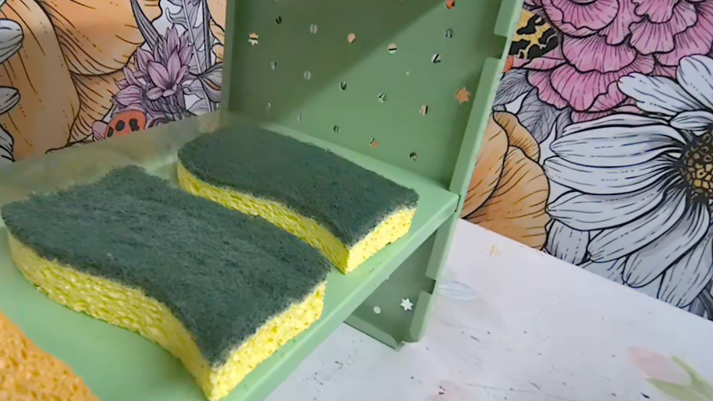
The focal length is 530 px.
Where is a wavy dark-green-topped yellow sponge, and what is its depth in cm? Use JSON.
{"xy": [178, 269], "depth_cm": 17.7}
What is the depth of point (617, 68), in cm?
55.0
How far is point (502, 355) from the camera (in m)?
0.412
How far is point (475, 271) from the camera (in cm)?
51.8
